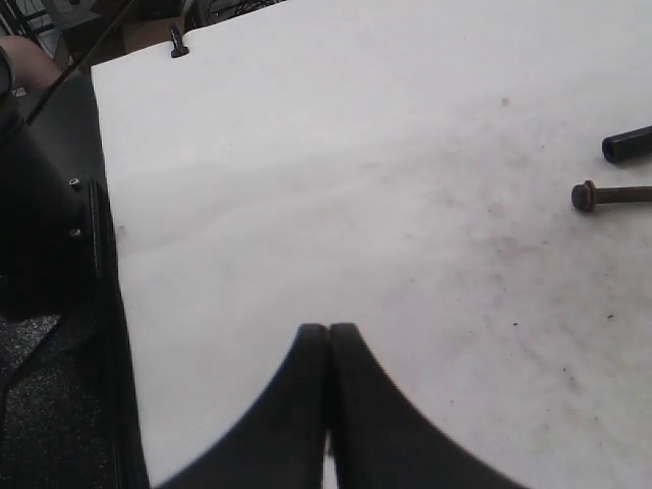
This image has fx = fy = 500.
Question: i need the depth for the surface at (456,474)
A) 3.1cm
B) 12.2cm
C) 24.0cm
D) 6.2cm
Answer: D

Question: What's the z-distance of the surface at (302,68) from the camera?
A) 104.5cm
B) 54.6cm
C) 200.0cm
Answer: B

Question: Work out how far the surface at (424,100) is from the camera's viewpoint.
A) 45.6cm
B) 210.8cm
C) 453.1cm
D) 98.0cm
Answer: A

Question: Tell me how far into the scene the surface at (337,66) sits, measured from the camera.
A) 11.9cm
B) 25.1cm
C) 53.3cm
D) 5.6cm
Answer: C

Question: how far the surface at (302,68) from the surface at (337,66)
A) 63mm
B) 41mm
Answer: B

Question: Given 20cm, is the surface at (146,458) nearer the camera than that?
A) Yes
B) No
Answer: B

